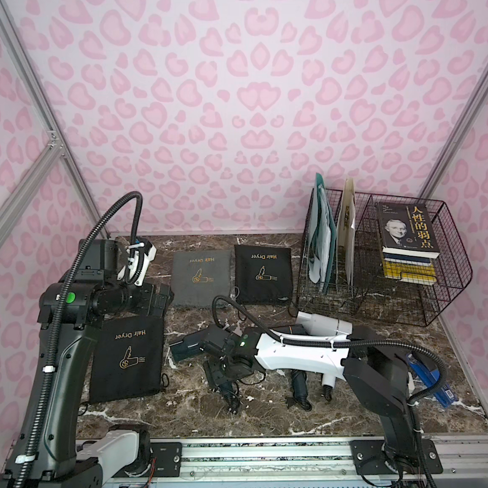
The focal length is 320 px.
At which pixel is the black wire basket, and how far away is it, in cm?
(414, 246), 88.3 cm
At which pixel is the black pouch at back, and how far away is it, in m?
(262, 274), 1.105 m
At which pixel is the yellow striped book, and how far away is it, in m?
(393, 264), 0.984 m
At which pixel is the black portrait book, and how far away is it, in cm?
(407, 229), 93.3 cm
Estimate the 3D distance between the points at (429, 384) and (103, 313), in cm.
85.8
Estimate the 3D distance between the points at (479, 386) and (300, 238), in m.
0.71
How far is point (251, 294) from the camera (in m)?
1.05
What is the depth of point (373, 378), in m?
0.48
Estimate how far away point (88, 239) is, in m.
0.43
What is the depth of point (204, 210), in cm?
120.0
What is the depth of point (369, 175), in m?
1.08
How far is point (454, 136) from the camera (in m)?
0.95
